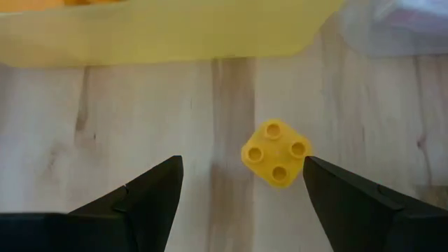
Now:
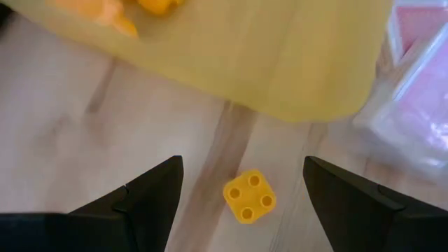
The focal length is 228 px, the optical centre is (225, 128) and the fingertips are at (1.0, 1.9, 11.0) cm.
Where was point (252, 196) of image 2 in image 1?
[277, 151]
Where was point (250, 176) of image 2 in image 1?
[266, 126]
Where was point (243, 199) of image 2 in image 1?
[267, 158]
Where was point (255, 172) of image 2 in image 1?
[272, 121]
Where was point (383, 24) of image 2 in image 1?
out of view
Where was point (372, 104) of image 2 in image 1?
out of view
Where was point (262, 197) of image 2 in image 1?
[291, 146]
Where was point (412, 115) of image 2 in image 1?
out of view
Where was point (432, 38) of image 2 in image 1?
out of view
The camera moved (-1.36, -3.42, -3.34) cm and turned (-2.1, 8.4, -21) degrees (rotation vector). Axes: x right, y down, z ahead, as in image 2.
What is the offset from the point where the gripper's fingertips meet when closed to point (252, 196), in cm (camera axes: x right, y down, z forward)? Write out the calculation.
In image 1: (277, 151)
Lens distortion: small
Corrected for the turn = (277, 151) rotated by (2.1, -8.4, 21) degrees = (233, 153)
Parallax in y = 153 - 196 = -43 px
Pixels from centre = 153 - 128 = 25 px
Depth = (focal length · move down - pixels from centre · move ahead) / parallax = (228 · (-3.42) - 25 · (-3.34)) / (-43) = (-779.76 - (-83.5)) / (-43) = -696.26 / (-43) = 16.2 cm
Right of the camera = (x - centre x) · depth / focal length = (252 - 225) · 16.2 / 228 = 1.9 cm
Down from the camera = (y - centre y) · depth / focal length = (196 - 128) · 16.2 / 228 = 4.8 cm
From the fingertips = (right, down, depth) - fingertips = (1.9, 4.8, 16.2) - (1.0, 1.9, 11.0) = (0.9, 2.9, 5.2) cm
Between the fingers? no
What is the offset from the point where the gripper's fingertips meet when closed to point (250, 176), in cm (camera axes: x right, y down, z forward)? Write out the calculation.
In image 1: (266, 126)
Lens distortion: small
Corrected for the turn = (266, 126) rotated by (2.1, -8.4, 21) degrees = (232, 126)
Parallax in y = 126 - 176 = -50 px
Pixels from centre = 126 - 128 = -2 px
Depth = (focal length · move down - pixels from centre · move ahead) / parallax = (228 · (-3.42) - (-2) · (-3.34)) / (-50) = (-779.76 - 6.68) / (-50) = -786.44 / (-50) = 15.7 cm
Right of the camera = (x - centre x) · depth / focal length = (250 - 225) · 15.7 / 228 = 1.7 cm
Down from the camera = (y - centre y) · depth / focal length = (176 - 128) · 15.7 / 228 = 3.3 cm
From the fingertips = (right, down, depth) - fingertips = (1.7, 3.3, 15.7) - (1.0, 1.9, 11.0) = (0.7, 1.4, 4.7) cm
Between the fingers? no
